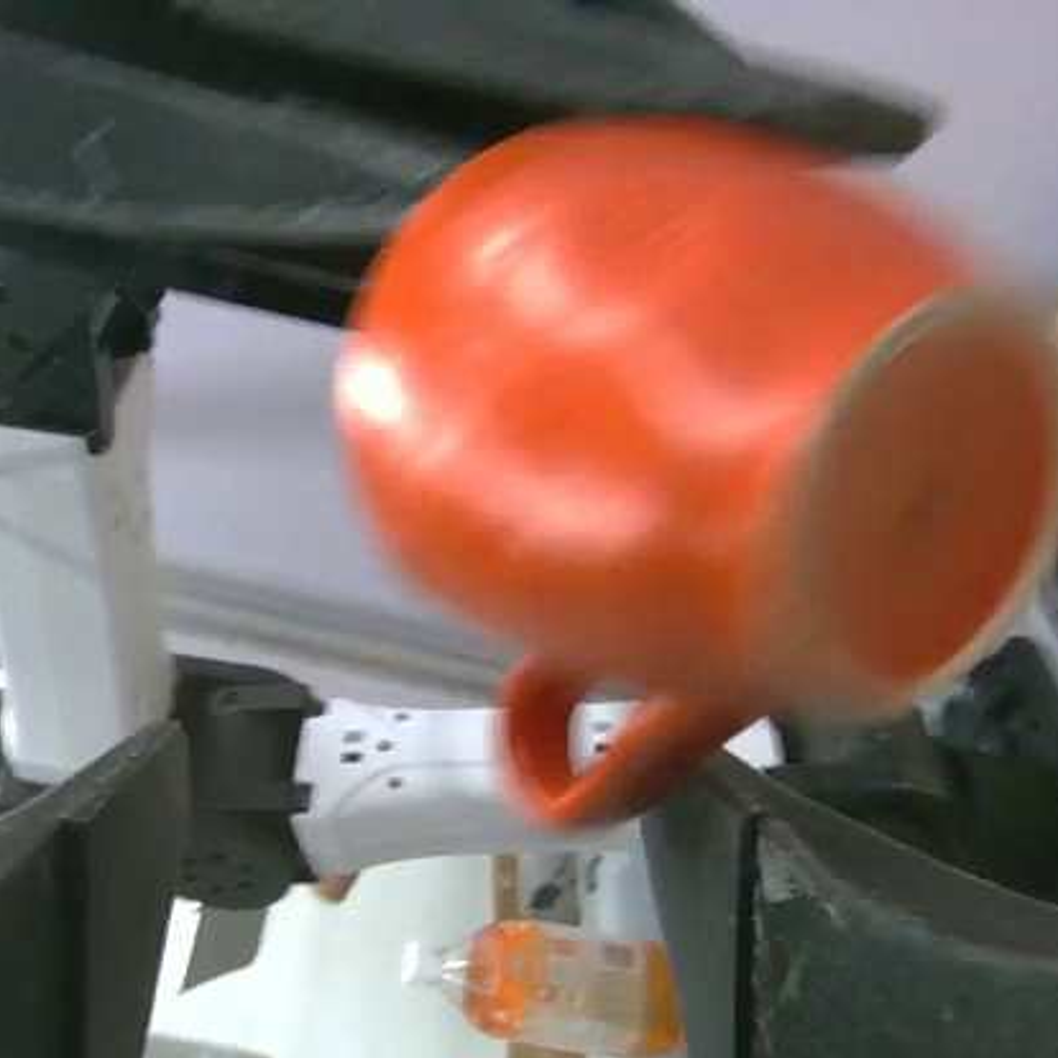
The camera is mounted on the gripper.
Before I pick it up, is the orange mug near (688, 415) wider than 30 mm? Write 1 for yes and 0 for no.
1

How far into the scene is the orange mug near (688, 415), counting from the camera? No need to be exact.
82 mm.

